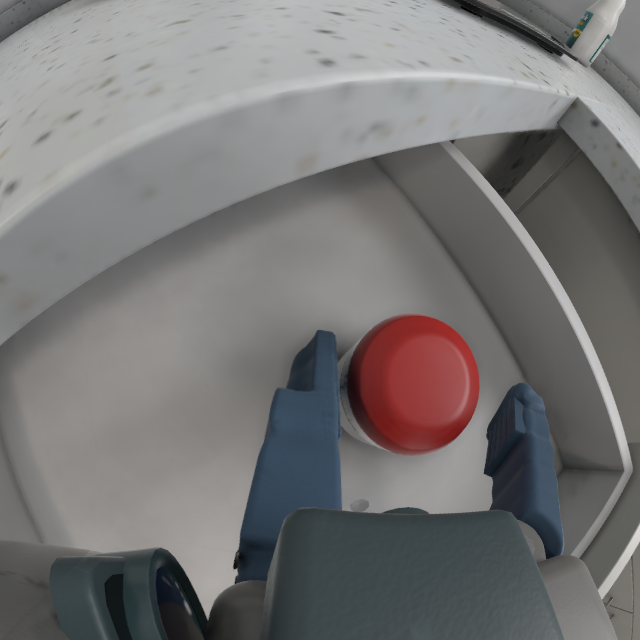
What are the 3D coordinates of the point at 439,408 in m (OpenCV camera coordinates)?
(0.047, 0.035, 0.109)

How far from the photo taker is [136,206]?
0.210ft

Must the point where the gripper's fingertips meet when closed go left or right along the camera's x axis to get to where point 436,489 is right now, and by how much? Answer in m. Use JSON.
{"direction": "right", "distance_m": 0.066}

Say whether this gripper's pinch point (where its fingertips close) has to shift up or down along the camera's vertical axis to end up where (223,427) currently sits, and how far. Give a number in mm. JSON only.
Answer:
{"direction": "down", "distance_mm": 39}

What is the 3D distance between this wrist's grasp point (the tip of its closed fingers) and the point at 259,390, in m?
0.045

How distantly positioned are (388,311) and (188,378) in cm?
12.7

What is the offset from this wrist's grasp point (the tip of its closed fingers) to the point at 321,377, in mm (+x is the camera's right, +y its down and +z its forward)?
(-5, 0, -45)

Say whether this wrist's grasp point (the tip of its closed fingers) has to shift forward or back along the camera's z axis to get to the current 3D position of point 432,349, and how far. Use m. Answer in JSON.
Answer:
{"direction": "back", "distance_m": 0.034}

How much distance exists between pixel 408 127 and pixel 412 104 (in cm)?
1.2

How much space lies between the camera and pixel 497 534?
0.083 ft

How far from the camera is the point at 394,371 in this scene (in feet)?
0.364

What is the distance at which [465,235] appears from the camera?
0.600ft

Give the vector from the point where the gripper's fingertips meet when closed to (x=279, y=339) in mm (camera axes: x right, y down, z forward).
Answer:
(-28, -9, 23)

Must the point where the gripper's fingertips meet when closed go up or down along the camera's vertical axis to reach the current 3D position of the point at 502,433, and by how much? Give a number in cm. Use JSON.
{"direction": "down", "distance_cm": 3.0}

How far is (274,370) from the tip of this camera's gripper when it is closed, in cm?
3.6

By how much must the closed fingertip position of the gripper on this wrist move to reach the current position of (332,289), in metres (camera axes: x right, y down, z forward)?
(0.003, -0.039, 0.037)

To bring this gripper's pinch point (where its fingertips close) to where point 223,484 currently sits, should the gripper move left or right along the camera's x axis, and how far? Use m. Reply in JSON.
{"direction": "left", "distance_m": 0.058}

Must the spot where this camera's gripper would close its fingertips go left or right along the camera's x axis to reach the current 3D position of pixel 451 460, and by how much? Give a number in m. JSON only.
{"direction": "right", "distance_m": 0.077}

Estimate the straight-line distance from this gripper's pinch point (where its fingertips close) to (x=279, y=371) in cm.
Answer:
3.4

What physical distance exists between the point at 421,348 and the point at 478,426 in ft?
0.336
